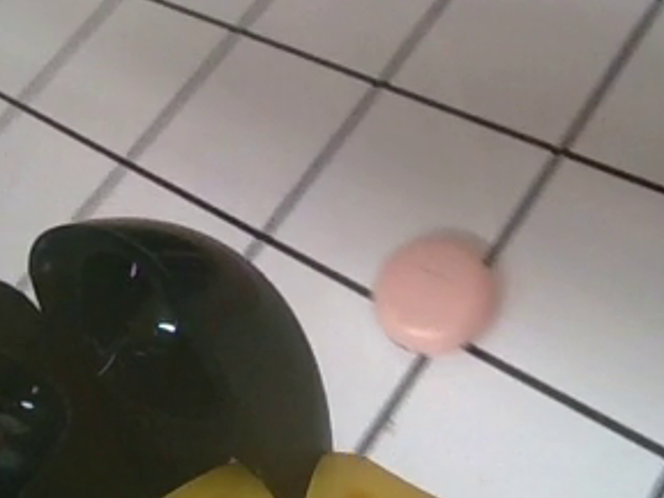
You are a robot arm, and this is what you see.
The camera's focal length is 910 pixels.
### Need depth of the pink case at (434, 291) from the camera. No need to be exact.
Approx. 0.37 metres.

### Quick one: depth of the surface at (234, 273)? No need to be exact.
Approx. 0.09 metres.

### Which is nearer in depth, the surface at (243, 434) or the surface at (79, 174)?
The surface at (243, 434).

### distance the surface at (81, 215) and the pink case at (434, 291)
No need to be exact.
Approx. 0.20 metres.

